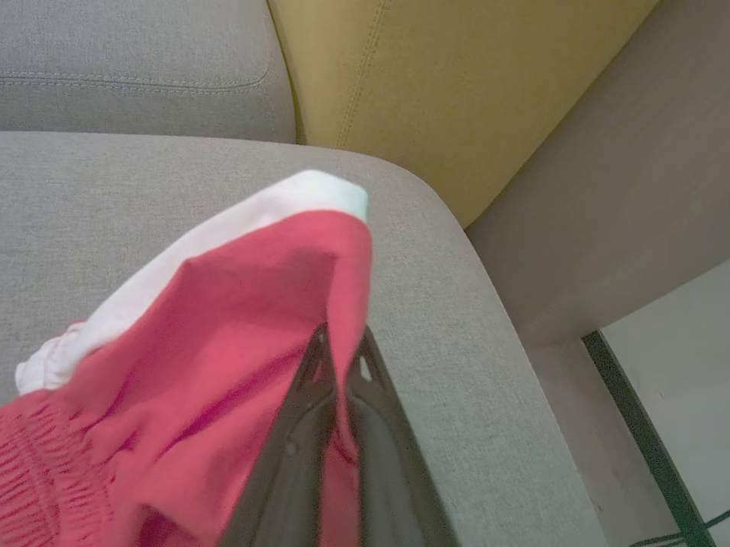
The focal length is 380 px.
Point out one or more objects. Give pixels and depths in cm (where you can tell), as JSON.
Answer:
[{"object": "red garment", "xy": [207, 357]}, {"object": "yellow backrest", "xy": [458, 76], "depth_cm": 38.5}]

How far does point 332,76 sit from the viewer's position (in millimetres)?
425

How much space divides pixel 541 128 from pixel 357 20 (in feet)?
0.817

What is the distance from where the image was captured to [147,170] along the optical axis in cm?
25.4

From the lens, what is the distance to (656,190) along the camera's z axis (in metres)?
0.431

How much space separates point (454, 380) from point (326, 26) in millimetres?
393

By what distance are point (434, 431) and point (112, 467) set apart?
0.511 feet

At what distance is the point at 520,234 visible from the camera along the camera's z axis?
1.969 ft

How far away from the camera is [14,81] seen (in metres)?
0.307

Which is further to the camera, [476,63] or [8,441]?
[476,63]

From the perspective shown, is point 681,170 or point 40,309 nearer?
point 40,309

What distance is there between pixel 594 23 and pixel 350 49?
0.232 metres

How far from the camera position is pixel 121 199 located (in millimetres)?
229

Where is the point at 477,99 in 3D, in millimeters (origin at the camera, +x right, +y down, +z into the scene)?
(116, -181, 411)

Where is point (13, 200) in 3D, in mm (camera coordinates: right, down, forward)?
(-207, -44, 203)

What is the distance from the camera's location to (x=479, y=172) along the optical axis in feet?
1.657

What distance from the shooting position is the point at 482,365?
248 mm

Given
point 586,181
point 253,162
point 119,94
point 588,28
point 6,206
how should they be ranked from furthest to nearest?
point 586,181, point 588,28, point 119,94, point 253,162, point 6,206
